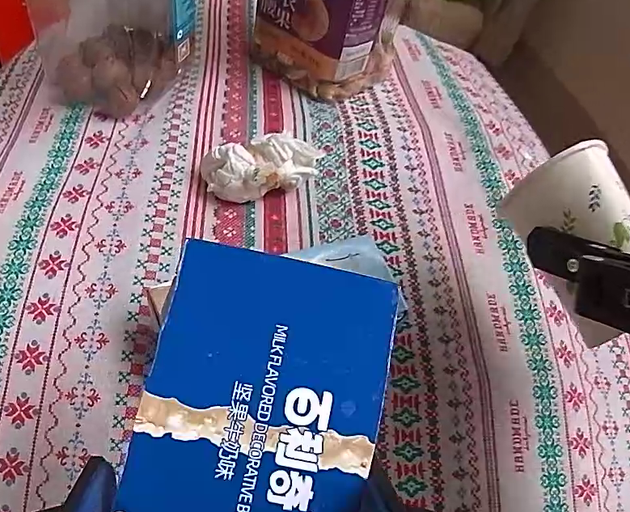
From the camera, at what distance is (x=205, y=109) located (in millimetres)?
350

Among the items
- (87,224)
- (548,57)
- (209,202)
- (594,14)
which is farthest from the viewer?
(548,57)

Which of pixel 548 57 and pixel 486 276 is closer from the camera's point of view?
pixel 486 276

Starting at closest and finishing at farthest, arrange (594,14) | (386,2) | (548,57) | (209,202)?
(209,202), (386,2), (594,14), (548,57)

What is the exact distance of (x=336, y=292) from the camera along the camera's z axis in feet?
0.389

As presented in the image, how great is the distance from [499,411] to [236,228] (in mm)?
186

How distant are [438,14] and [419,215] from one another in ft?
2.337

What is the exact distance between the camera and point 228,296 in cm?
11.4

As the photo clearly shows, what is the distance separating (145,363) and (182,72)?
23.9 cm

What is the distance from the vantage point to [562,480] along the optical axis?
0.242 m

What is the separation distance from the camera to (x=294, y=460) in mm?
100

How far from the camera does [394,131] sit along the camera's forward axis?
372mm

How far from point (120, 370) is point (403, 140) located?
0.853 feet

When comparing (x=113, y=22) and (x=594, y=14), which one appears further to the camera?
(x=594, y=14)

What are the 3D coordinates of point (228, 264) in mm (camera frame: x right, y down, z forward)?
(-20, 2, 117)

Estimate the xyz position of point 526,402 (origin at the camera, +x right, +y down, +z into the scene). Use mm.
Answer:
(126, 79, 265)

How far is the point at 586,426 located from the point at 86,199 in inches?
13.46

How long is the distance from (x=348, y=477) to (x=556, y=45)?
3.585ft

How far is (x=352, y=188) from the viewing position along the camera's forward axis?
0.337m

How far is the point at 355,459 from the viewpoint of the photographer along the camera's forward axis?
0.336 ft

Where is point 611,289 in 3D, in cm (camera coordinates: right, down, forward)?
(10.5, 0.7, 15.2)

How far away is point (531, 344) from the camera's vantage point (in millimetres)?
289

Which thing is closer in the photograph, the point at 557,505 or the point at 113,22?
the point at 557,505
